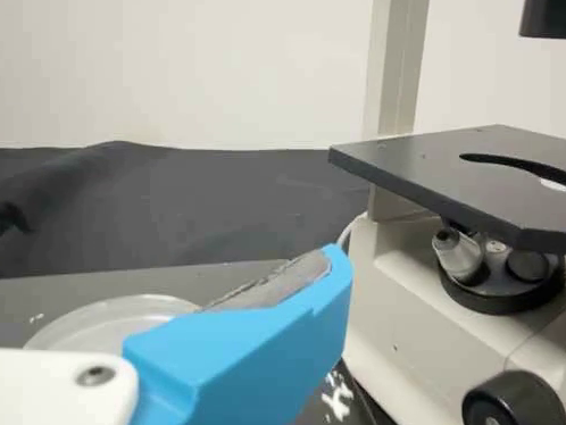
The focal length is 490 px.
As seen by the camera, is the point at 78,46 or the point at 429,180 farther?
the point at 78,46

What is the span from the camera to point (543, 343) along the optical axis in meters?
0.28

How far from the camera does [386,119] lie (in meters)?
0.41

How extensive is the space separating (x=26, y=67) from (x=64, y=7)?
0.15 m

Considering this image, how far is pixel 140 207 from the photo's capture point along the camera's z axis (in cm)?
74.0

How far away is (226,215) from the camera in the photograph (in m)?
0.72

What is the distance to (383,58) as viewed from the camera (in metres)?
0.40

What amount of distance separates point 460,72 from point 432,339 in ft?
2.59

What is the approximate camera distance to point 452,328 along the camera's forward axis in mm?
318

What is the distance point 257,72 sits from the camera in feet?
3.37

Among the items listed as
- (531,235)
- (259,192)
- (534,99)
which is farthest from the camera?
(534,99)

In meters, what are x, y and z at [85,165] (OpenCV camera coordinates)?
(-0.337, -0.081, 0.845)

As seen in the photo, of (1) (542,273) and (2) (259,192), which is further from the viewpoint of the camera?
(2) (259,192)

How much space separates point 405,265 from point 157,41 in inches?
32.34

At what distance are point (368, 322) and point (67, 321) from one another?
23.3cm

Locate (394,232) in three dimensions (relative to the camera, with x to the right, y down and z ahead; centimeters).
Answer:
(8.7, 1.5, 38.5)

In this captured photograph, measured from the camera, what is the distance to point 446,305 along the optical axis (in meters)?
0.33

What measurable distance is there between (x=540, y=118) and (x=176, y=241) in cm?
79.6

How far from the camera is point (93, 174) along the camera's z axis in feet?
2.76

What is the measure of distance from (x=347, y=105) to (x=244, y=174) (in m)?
0.30

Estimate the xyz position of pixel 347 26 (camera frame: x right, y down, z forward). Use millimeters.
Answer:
(129, -375, 989)

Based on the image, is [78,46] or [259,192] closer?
[259,192]

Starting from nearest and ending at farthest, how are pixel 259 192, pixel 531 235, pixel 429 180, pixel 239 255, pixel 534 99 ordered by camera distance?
pixel 531 235
pixel 429 180
pixel 239 255
pixel 259 192
pixel 534 99
